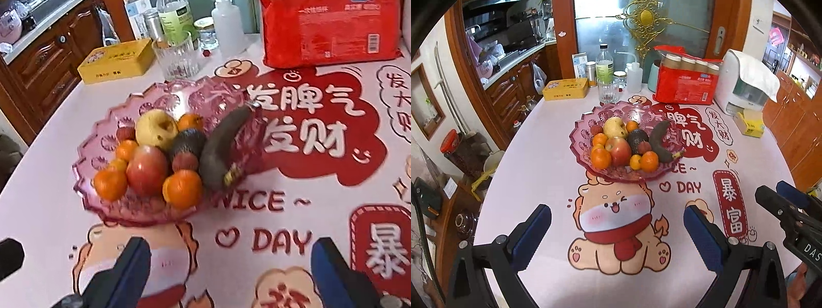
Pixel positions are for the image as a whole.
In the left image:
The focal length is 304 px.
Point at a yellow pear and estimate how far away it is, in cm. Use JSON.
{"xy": [156, 127], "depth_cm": 42.5}
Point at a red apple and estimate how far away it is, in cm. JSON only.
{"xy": [147, 169], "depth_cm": 38.0}
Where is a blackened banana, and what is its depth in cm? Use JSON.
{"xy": [223, 146], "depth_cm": 39.1}
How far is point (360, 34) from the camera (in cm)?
50.6
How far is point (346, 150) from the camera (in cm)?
42.0
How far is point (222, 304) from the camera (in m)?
0.31
